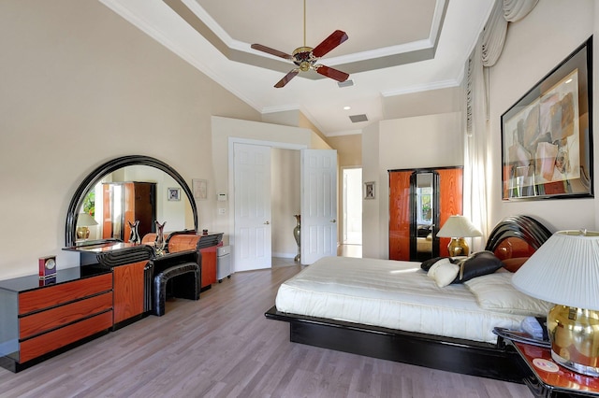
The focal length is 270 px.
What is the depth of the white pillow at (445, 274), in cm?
234.8
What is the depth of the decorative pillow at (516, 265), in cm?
233.4
